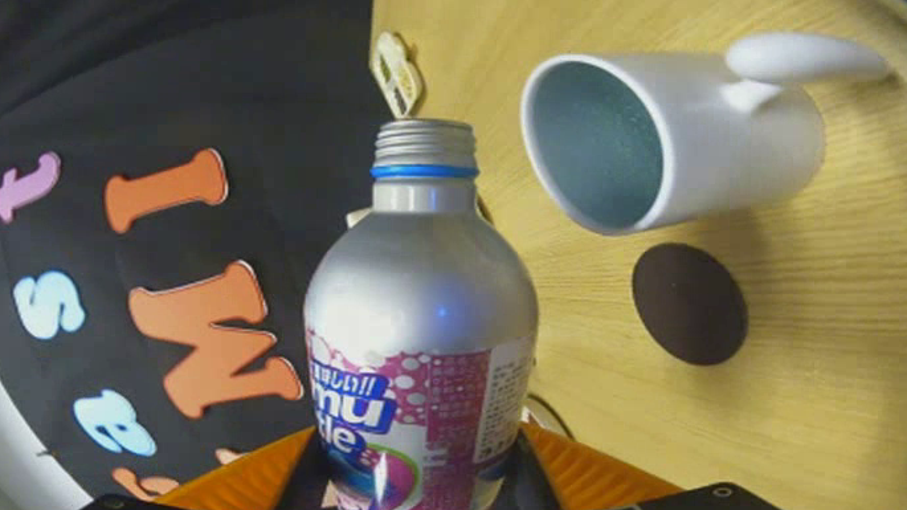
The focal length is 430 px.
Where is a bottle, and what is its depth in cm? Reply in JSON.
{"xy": [423, 300], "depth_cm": 9.4}
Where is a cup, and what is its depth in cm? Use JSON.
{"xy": [675, 138], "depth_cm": 7.9}
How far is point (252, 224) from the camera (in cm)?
70.8
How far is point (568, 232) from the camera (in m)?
0.296
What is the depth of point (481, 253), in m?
0.101
